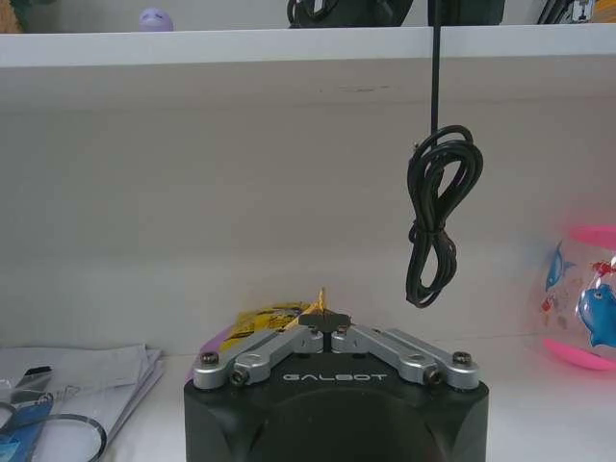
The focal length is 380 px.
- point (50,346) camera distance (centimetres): 51.3
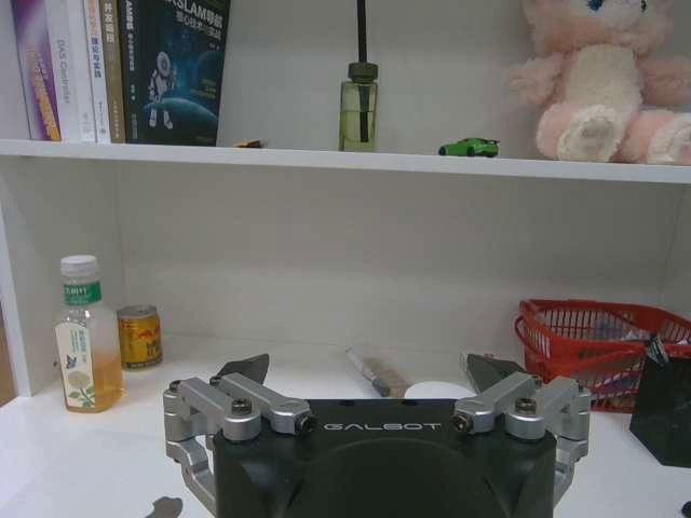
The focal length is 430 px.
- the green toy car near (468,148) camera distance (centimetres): 52.0
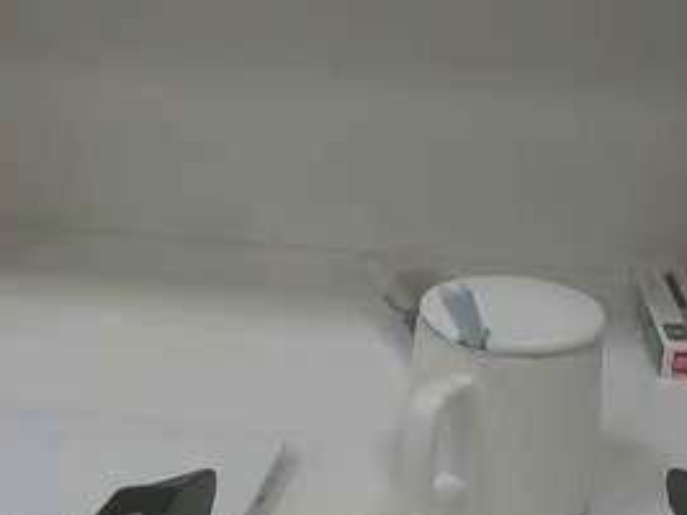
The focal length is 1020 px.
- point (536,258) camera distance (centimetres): 78.8
